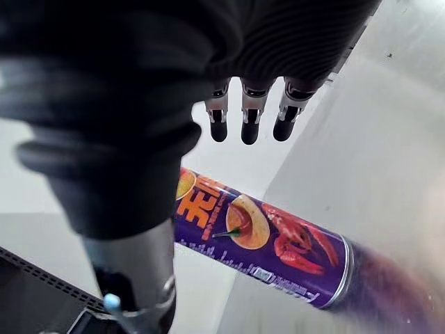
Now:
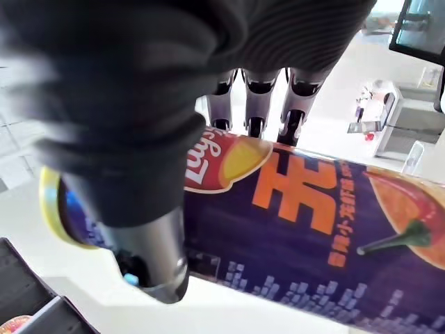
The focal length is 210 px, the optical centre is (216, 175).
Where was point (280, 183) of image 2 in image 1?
moved
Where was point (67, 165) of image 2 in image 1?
on the gripper
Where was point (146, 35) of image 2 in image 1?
on the gripper
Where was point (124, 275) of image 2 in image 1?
on the gripper
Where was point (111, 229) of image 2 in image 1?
on the gripper
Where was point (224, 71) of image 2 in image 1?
on the gripper
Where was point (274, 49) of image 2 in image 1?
on the gripper
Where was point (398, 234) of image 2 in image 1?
moved
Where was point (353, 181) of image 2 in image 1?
moved
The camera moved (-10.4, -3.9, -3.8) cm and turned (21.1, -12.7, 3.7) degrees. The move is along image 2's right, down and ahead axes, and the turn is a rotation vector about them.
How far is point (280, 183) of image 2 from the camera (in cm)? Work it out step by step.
Match in image 1: it moved, so can't triangulate
Depth by eye ≈ 9.6 cm
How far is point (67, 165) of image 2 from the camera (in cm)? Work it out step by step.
Match in image 1: it moves with the camera, so can't triangulate
Depth by eye ≈ 5.3 cm
